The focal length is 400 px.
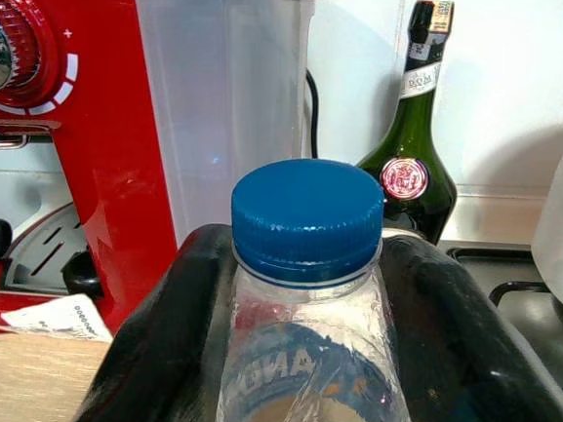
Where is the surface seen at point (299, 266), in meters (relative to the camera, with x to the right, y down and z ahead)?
(0.003, 0.010, 0.069)

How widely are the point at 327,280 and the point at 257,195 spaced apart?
0.021 m

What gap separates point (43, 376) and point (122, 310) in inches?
2.56

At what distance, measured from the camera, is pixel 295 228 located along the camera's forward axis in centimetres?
6.7

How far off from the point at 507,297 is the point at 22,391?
14.74 inches

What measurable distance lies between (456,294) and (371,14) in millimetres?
365

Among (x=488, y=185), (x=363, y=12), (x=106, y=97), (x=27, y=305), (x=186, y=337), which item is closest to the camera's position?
(x=186, y=337)

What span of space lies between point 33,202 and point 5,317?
0.775 ft

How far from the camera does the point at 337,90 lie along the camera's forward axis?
409 millimetres

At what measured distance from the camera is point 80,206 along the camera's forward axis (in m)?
0.237

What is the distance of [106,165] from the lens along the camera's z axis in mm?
214

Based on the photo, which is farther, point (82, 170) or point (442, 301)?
point (82, 170)

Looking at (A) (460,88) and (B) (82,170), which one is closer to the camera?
(B) (82,170)

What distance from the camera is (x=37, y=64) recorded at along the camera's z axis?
183 mm

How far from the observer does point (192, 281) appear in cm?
7.0

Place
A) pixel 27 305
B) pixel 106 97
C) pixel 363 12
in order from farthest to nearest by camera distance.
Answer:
pixel 363 12
pixel 27 305
pixel 106 97

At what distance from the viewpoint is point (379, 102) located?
0.412 m

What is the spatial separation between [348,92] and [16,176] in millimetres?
391

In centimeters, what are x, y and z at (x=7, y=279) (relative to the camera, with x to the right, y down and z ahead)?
(-21.2, 5.3, 30.0)

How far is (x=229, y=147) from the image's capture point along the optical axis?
208 mm

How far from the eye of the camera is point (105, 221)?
23.7 cm

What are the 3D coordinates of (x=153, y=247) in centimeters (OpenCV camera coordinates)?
(-7.8, 2.2, 24.0)
